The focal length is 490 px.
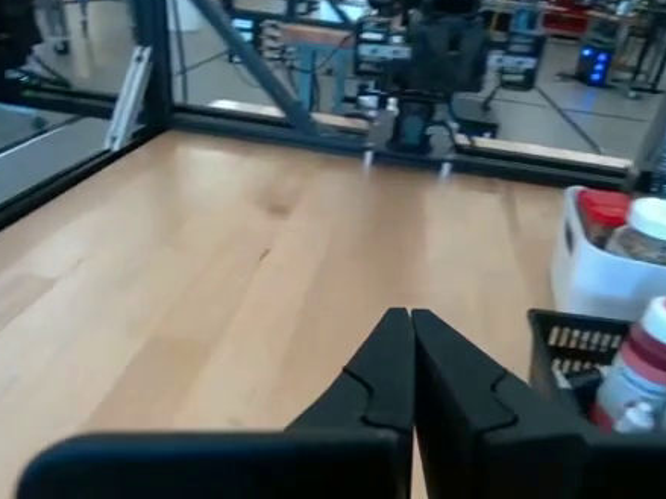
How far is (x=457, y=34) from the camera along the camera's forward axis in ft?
1.492

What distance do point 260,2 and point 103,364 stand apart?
2.034 metres

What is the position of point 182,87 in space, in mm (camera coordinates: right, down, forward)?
(-218, -238, 734)

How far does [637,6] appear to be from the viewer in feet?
13.067

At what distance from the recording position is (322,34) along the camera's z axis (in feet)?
5.983

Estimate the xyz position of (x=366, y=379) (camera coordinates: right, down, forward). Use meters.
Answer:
(0.005, 0.019, 0.072)

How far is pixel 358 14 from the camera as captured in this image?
190.9 centimetres

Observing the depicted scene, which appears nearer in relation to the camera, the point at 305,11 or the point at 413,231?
the point at 413,231

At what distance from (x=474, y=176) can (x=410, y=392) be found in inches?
25.21

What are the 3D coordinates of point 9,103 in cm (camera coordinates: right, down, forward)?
(-47.6, -21.5, 75.5)

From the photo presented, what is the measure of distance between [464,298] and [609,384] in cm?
15.0

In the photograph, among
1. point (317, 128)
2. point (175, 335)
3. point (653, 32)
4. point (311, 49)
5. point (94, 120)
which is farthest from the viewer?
point (653, 32)

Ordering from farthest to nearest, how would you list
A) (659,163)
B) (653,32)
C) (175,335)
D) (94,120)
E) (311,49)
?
(653,32), (311,49), (94,120), (659,163), (175,335)

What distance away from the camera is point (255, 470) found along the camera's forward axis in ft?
0.117

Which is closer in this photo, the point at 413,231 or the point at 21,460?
the point at 21,460

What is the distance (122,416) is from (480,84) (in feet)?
1.307

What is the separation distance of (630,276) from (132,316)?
0.356m

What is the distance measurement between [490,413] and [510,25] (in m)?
0.502

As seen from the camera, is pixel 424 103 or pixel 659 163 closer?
pixel 659 163

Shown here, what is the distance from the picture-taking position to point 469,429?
62 mm

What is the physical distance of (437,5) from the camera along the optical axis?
18.41 inches

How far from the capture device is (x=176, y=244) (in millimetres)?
454

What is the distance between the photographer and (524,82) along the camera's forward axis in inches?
19.10
